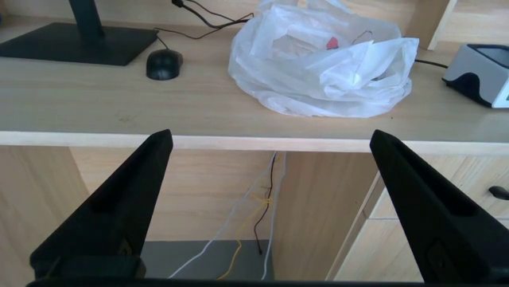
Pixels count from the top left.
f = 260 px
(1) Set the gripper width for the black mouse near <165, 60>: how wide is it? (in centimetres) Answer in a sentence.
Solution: The black mouse near <165, 60> has a width of 5.3 cm.
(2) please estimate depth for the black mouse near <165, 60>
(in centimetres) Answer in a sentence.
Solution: The camera is separated from the black mouse near <165, 60> by 41.0 cm.
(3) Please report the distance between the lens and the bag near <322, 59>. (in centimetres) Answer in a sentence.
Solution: The camera sees the bag near <322, 59> at a depth of 25.0 cm.
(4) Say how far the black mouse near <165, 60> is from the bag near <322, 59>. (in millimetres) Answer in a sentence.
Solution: Taking depth into account, the black mouse near <165, 60> and the bag near <322, 59> are 266 mm apart.
